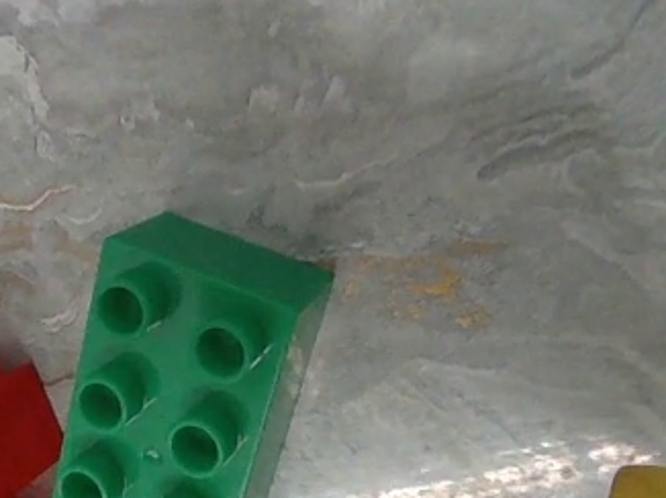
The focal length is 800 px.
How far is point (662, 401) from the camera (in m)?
0.12
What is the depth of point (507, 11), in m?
0.11
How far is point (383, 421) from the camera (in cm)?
13.0
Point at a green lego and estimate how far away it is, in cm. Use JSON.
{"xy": [203, 327], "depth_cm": 11.3}
